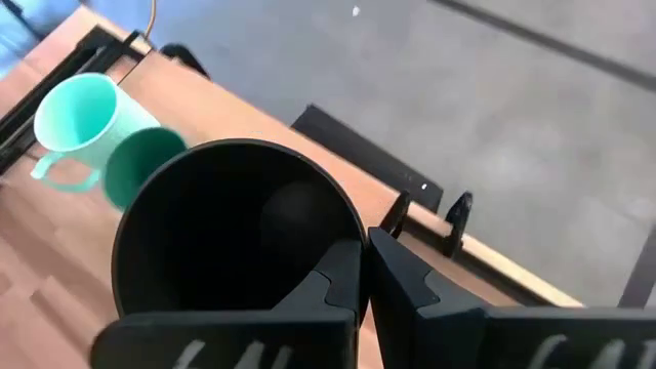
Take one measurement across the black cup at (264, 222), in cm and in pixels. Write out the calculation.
Real size ≈ 7.4 cm
Endpoints: (118, 229), (360, 219)
Size in pixels = √((360 - 118)² + (229 - 219)²) = 242 px
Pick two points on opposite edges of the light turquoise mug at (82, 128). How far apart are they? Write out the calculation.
Real size ≈ 11.7 cm
Endpoints: (32, 175), (123, 91)
Size in pixels = √((123 - 32)² + (175 - 91)²) = 124 px
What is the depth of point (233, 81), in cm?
167.1
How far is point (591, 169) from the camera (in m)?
1.34
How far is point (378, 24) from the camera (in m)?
1.70
